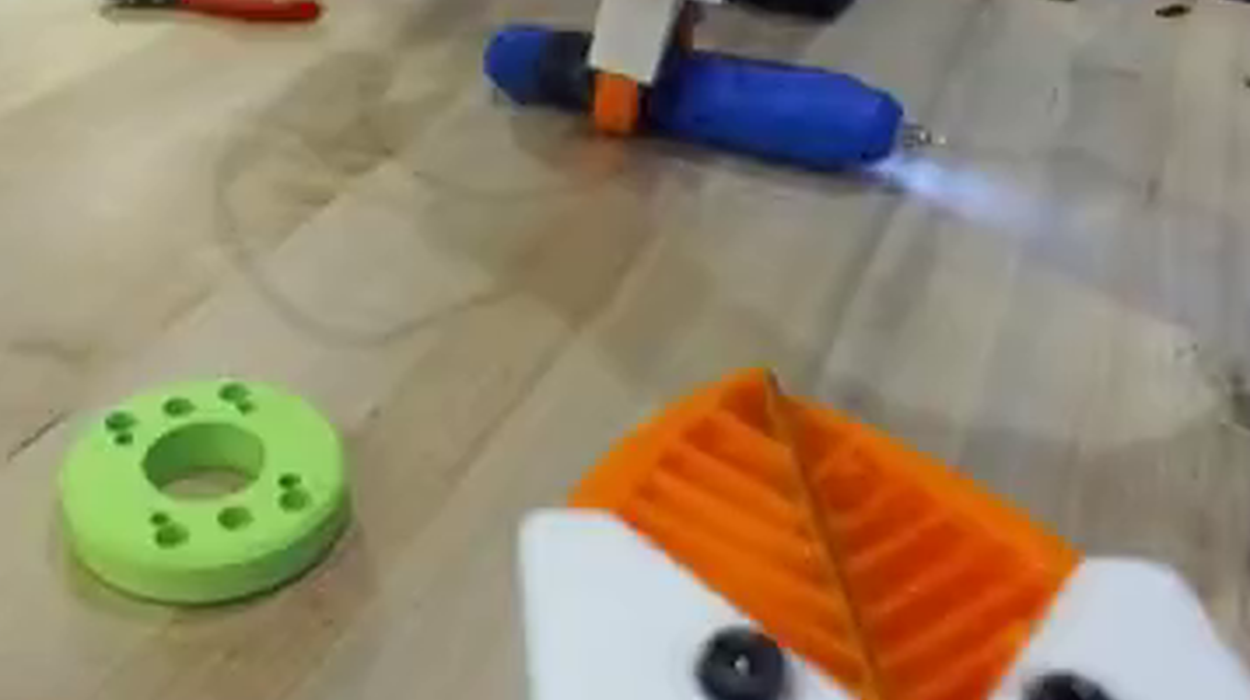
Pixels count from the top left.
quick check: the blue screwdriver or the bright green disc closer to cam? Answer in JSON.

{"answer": "bright green disc"}

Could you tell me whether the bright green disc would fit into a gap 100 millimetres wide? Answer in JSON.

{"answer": true}

